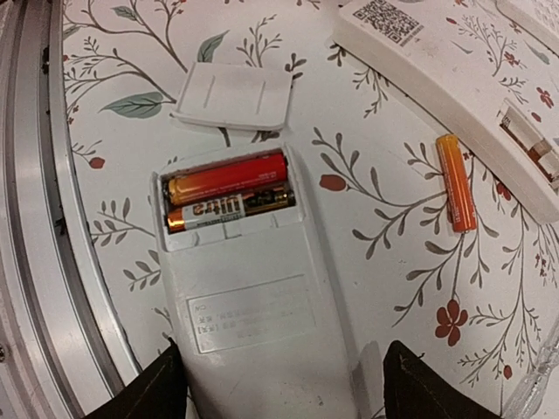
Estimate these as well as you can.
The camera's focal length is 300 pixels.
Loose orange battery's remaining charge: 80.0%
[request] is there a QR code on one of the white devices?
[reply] yes, there is
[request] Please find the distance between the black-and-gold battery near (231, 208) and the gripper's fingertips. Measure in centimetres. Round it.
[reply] 6 cm
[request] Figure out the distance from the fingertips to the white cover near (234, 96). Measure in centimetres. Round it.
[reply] 11 cm
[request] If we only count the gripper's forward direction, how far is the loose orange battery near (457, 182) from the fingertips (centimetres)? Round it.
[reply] 4 cm
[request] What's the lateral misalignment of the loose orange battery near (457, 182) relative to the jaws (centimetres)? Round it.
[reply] 7 cm right
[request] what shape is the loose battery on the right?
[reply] It's a thin cylinder.
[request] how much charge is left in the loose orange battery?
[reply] It has 80.0% charge left.
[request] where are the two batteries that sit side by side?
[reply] in the white remote's open compartment
